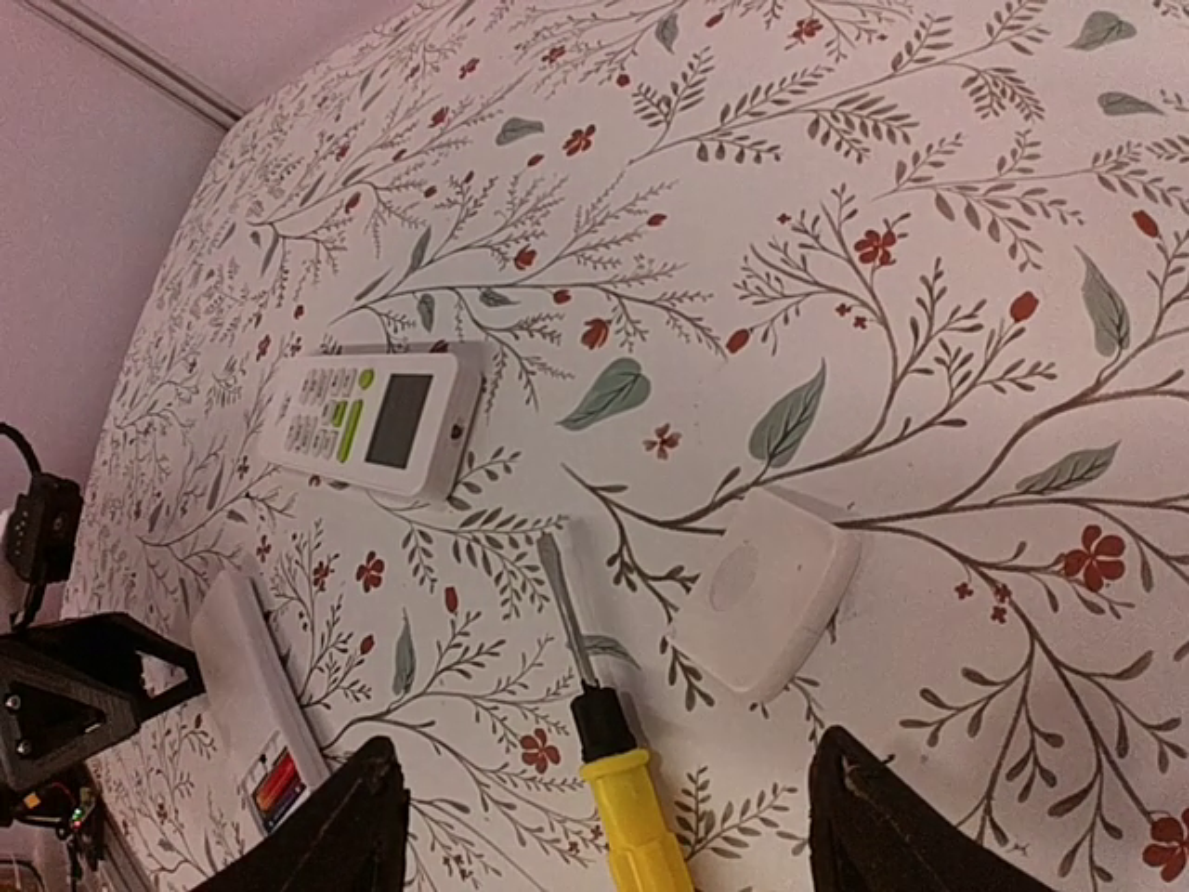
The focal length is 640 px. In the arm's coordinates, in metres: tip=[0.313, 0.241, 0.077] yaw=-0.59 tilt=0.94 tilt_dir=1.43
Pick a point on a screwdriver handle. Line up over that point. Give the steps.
Screwdriver handle: at (645, 853)
Spot straight below the gripper: (747, 728)
Gap right in the image ≈ -0.024 m
Gap up in the image ≈ -0.031 m
Image right, in the arm's axes = (cos(yaw), sin(yaw)) = (cos(-0.59), sin(-0.59)) = (0.831, -0.556)
Image up, in the arm's axes = (-sin(yaw), cos(yaw)) = (0.556, 0.831)
Move = gap right * image right + gap up * image up = -0.024 * (0.831, -0.556) + (-0.031) * (0.556, 0.831) = (-0.037, -0.012) m
New position = tip + move = (0.313, 0.241) + (-0.037, -0.012) = (0.276, 0.229) m
Length of the move = sqrt((-0.037)^2 + (-0.012)^2) = 0.039 m
Lined up already (within 0.02 m)? 0.039 >= 0.02, so no
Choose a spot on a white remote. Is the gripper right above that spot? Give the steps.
White remote: at (378, 422)
Spot straight below the gripper: (747, 728)
Gap right in the image ≈ -0.132 m
Gap up in the image ≈ 0.111 m
Image right, in the arm's axes = (cos(yaw), sin(yaw)) = (cos(-0.59), sin(-0.59)) = (0.831, -0.556)
Image up, in the arm's axes = (-sin(yaw), cos(yaw)) = (0.556, 0.831)
Move = gap right * image right + gap up * image up = -0.132 * (0.831, -0.556) + 0.111 * (0.556, 0.831) = (-0.048, 0.166) m
New position = tip + move = (0.313, 0.241) + (-0.048, 0.166) = (0.265, 0.407) m
Length of the move = sqrt((-0.048)^2 + 0.166^2) = 0.173 m
Lined up (within 0.02 m)? 0.173 >= 0.02, so no
